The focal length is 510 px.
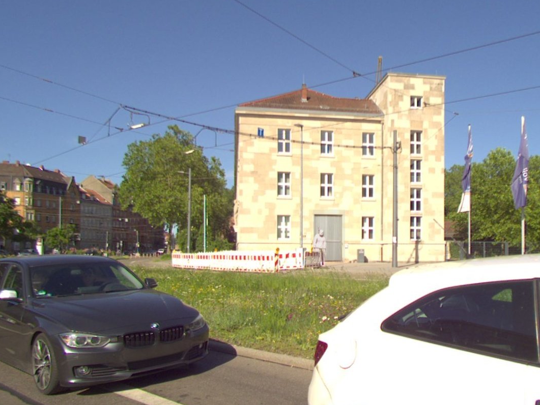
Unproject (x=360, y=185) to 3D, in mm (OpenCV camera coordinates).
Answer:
(7673, -1426, 42772)

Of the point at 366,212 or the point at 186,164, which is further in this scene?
the point at 186,164

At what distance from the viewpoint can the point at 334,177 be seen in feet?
140

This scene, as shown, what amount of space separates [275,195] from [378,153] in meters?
9.53

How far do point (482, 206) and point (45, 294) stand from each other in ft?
215

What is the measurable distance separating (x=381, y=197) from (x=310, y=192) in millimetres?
6220

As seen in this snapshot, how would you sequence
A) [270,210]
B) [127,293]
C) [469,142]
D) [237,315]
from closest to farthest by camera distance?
[127,293] → [237,315] → [469,142] → [270,210]

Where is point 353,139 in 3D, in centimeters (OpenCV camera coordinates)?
(712, -517, 4311)

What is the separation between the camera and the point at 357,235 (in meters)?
42.3

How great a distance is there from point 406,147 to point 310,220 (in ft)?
32.8

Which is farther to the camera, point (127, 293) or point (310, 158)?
point (310, 158)

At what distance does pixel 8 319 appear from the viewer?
20.2ft

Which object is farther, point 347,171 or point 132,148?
point 132,148

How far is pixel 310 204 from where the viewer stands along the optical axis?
42321mm

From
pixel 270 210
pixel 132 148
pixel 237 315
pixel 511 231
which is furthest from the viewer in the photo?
pixel 132 148

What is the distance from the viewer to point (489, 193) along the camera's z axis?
203 ft

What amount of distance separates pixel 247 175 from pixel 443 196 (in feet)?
53.8

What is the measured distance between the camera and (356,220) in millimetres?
42465

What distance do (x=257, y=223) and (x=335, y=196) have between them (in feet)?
22.5

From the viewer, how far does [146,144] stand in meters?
71.0

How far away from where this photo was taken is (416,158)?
4187 cm

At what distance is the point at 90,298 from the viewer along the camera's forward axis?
5996 mm

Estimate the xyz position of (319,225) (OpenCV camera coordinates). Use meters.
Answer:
(4.26, 1.85, 42.53)
